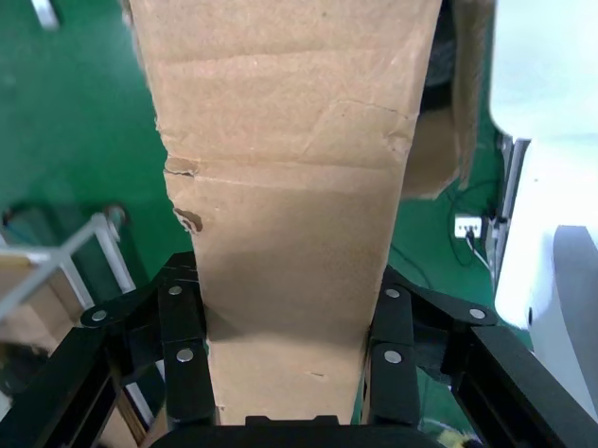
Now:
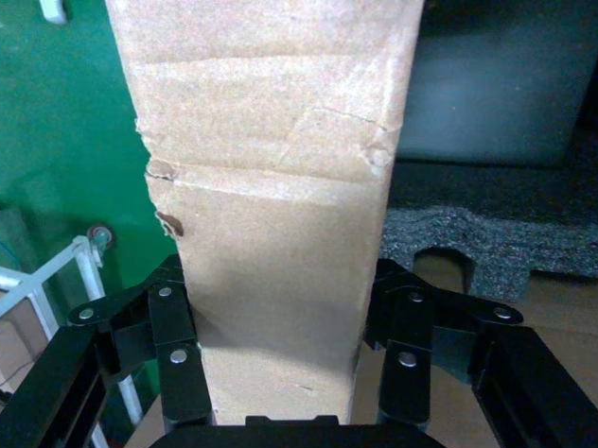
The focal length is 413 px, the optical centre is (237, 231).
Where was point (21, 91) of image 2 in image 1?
[28, 95]
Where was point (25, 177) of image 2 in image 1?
[41, 174]
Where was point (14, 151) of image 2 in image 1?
[29, 152]
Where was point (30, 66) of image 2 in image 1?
[33, 71]
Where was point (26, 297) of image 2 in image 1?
[57, 266]
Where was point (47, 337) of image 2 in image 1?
[79, 301]
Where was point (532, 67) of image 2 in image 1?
out of view
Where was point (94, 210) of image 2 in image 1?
[105, 193]
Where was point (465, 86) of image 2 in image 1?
out of view
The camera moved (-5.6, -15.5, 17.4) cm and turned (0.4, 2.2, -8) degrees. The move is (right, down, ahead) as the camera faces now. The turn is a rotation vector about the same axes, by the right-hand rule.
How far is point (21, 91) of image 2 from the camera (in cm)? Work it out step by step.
Same point in image 1: (28, 95)
Lens distortion: small
With the camera's turn undone = (28, 95) rotated by (-0.4, -2.2, 8) degrees = (30, 66)
Shift in y = 66 - 91 = -25 px
Pixels from centre = 66 - 231 = -165 px
Depth = (focal length * move down - pixels from centre * move ahead) / shift = (413 * (-15.5) - (-165) * 17.4) / (-25) = (-6401.5 - (-2871)) / (-25) = -3530.5 / (-25) = 141.2 cm
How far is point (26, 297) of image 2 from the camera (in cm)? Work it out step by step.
Same point in image 1: (57, 266)
Lens distortion: small
With the camera's turn undone = (57, 266) rotated by (-0.4, -2.2, 8) degrees = (34, 243)
Shift in y = 243 - 297 = -54 px
Pixels from centre = 243 - 231 = 12 px
Depth = (focal length * move down - pixels from centre * move ahead) / shift = (413 * (-15.5) - 12 * 17.4) / (-54) = (-6401.5 - 208.8) / (-54) = -6610.3 / (-54) = 122.4 cm
